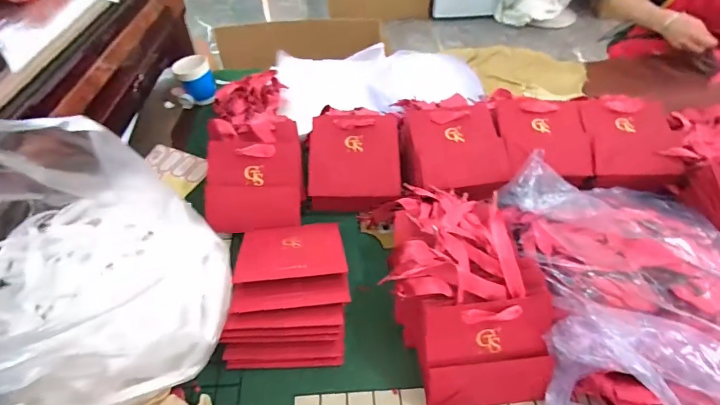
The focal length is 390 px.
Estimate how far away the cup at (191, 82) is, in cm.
81.6
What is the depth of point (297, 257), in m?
0.535
